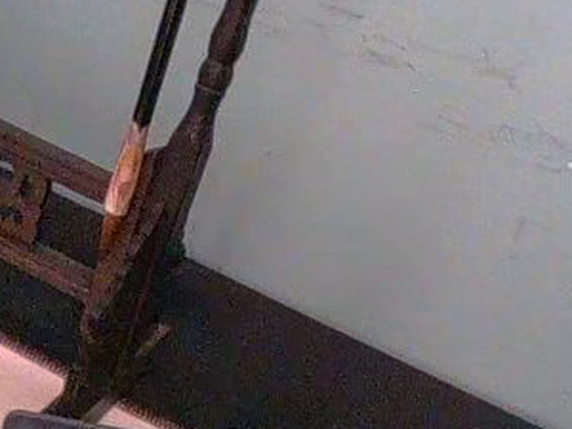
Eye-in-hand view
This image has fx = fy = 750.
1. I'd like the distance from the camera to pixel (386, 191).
Around 0.444m.
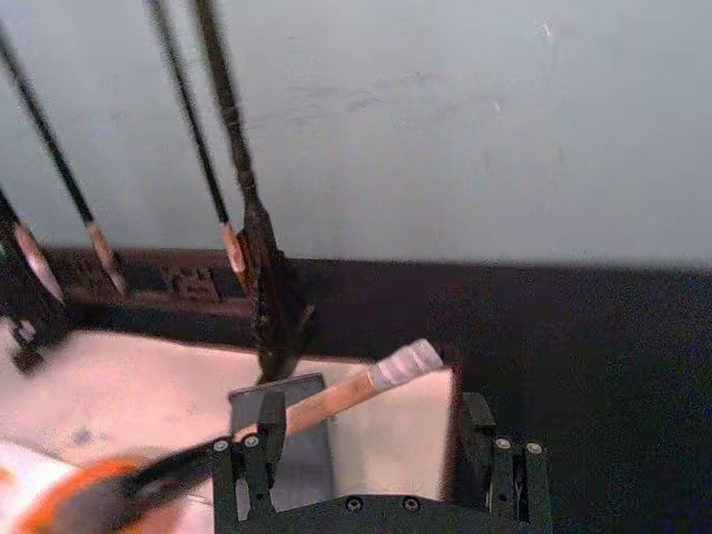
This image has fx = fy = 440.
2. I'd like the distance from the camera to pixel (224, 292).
Around 0.349m.
